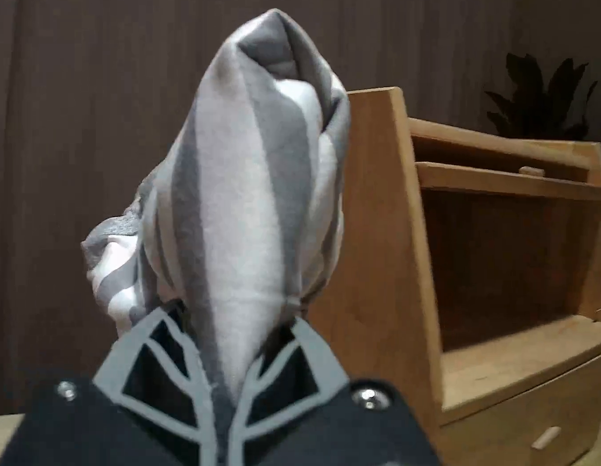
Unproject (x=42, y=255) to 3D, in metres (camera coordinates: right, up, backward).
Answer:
(-0.592, -0.062, -0.926)

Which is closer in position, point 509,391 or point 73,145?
point 509,391

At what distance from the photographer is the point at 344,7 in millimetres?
1298

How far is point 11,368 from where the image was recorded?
916mm

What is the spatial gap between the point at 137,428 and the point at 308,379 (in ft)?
0.116

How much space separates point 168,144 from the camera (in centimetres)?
106.5

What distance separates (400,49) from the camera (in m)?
1.421

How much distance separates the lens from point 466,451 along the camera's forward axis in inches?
13.39

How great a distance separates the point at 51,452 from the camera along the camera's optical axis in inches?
2.45

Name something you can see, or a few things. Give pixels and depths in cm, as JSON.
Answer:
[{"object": "cabinet", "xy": [377, 238], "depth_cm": 34.9}, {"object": "grey-and-white striped shirt", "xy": [254, 188], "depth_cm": 10.1}]

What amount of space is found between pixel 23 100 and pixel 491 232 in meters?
0.967

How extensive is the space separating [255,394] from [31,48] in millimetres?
1048

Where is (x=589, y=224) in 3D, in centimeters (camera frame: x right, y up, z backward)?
(38.0, 0.7, -56.9)

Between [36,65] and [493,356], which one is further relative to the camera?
[36,65]

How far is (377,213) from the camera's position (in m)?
0.348

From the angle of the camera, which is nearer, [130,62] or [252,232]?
[252,232]

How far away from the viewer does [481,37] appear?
1643mm
